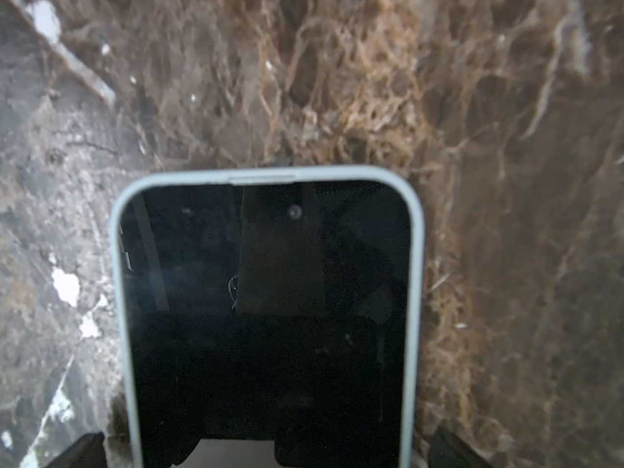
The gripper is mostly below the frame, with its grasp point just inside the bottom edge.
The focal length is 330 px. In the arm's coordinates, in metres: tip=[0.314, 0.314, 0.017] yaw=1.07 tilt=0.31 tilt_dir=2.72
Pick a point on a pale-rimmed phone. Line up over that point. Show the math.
Pale-rimmed phone: pixel (264, 300)
Where the gripper would land: (263, 441)
Error right in the image ≈ 0.001 m
Error up in the image ≈ 0.040 m
Image right, in the arm's axes = (cos(yaw), sin(yaw)) = (cos(1.07), sin(1.07)) = (0.480, 0.877)
Image up, in the arm's axes = (-sin(yaw), cos(yaw)) = (-0.877, 0.480)
Move = error right × image right + error up × image up = 0.001 × (0.480, 0.877) + 0.040 × (-0.877, 0.480) = (-0.035, 0.020) m
Target = tip + move = (0.314, 0.314) + (-0.035, 0.020) = (0.279, 0.334) m
Length of the move = √((-0.035)² + 0.020²) = 0.040 m
Lined up already (within 0.02 m)? 0.040 ≥ 0.02, so no
